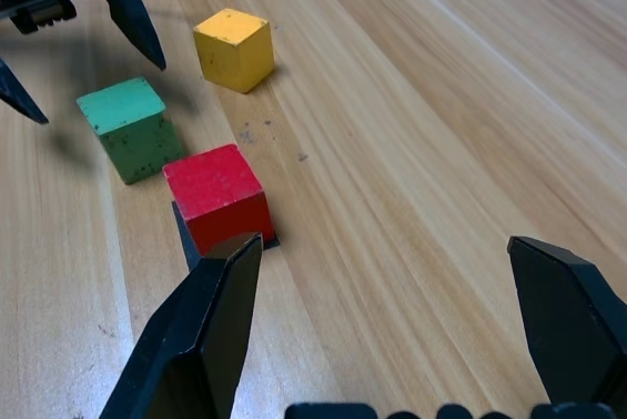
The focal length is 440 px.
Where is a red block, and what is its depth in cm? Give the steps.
Location: (218, 192)
Opposite edges: (182, 215), (262, 188)
Apparent size = √((262 - 182)² + (215 - 188)²) = 84 px
Physical size ≈ 3.9 cm
Distance = focal length · physical size / apparent size = 440 · 3.9 / 84 = 20.4 cm
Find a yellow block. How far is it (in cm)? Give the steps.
Location: (233, 40)
Opposite edges: (229, 9), (239, 91)
Apparent size = √((239 - 229)² + (91 - 9)²) = 83 px
Physical size ≈ 6.0 cm
Distance = focal length · physical size / apparent size = 440 · 6.0 / 83 = 31.8 cm
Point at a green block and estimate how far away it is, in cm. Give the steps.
Location: (124, 112)
Opposite edges: (110, 87), (160, 170)
Apparent size = √((160 - 110)² + (170 - 87)²) = 97 px
Physical size ≈ 5.6 cm
Distance = focal length · physical size / apparent size = 440 · 5.6 / 97 = 25.4 cm
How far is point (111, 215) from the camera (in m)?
0.252
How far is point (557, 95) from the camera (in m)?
0.322
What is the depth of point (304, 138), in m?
0.293
